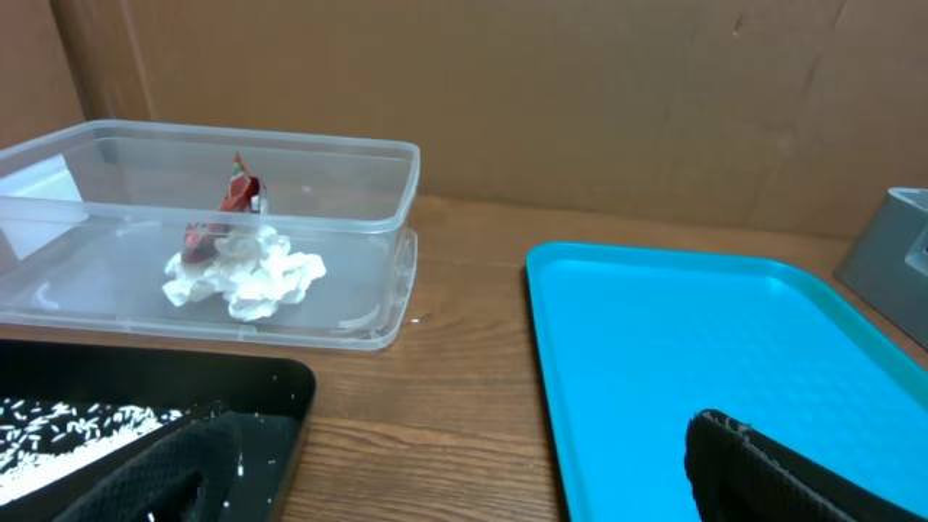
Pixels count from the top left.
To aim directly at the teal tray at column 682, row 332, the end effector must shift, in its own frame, down.
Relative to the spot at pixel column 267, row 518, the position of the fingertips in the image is higher.
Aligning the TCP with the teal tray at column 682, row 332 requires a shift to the right.
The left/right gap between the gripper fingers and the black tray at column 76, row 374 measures 24 centimetres left.
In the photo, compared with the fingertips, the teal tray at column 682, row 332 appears higher.
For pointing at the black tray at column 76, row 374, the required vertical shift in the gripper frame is down.
